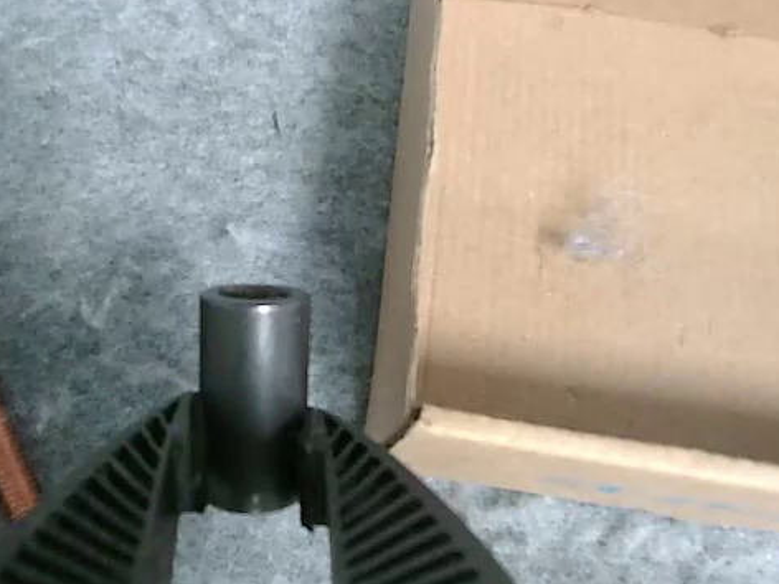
Before I pick it up, is the black sleeve at (253, 391) wider than 3 cm? Format: JSON Answer: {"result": false}
Give an estimate of the overall length of the black sleeve at (253, 391). I need it in cm. A rough figure will do. Format: JSON Answer: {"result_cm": 4}
distance the black sleeve at (253, 391) and the cardboard box at (606, 216)
I need it in cm. A rough figure will do. Format: JSON Answer: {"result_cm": 13}
